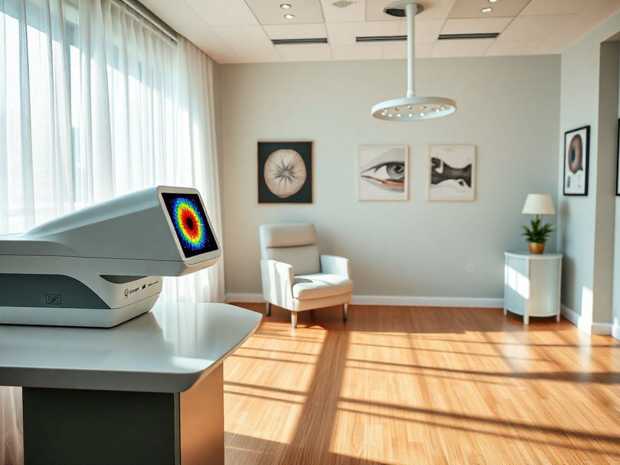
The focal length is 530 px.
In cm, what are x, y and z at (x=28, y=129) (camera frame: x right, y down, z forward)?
(-130, -48, 245)

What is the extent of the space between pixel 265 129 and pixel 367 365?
2.83 meters

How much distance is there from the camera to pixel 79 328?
155cm

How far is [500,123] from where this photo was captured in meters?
5.15

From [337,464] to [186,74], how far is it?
336 cm

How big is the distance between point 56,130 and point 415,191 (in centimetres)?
351

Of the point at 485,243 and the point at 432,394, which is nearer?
the point at 432,394

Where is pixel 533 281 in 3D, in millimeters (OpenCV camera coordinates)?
(1995, 438, 4661)

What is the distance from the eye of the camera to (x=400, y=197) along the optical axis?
17.4 feet

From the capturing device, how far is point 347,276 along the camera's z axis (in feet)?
15.8

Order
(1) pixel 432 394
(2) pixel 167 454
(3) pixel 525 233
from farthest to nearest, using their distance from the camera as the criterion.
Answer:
(3) pixel 525 233 > (1) pixel 432 394 > (2) pixel 167 454

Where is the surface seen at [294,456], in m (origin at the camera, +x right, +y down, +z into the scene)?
(-0.07, 1.01, 2.36)

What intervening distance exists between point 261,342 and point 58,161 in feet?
6.79

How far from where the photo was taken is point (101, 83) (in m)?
3.14

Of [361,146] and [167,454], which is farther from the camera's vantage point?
[361,146]

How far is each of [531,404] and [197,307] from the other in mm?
2037

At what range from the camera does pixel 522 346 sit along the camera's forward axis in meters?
3.99

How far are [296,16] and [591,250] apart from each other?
9.90 ft

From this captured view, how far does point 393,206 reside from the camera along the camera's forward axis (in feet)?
17.5

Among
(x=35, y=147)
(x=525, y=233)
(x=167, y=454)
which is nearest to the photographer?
(x=167, y=454)

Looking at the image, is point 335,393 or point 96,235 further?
point 335,393

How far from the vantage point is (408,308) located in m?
5.27

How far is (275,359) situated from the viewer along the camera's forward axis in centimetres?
371
